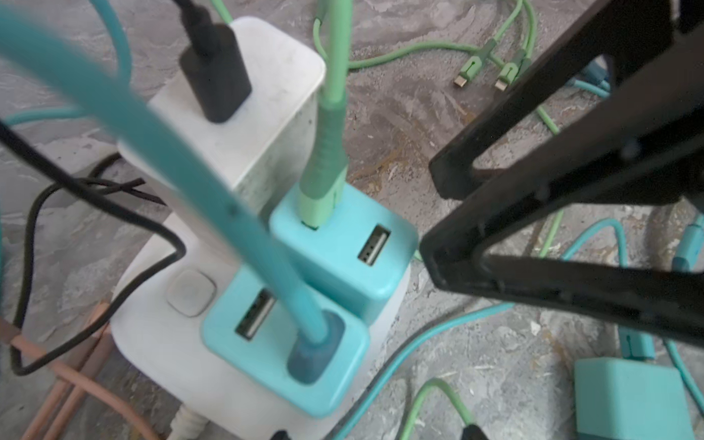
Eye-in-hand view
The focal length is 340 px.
[INFO] the spot at pixel (91,267) camera depth: 163 millimetres
[INFO] the spot at pixel (31,305) z distance from camera: 155 millimetres
[INFO] measured depth of the spot at pixel (502,364): 160 millimetres
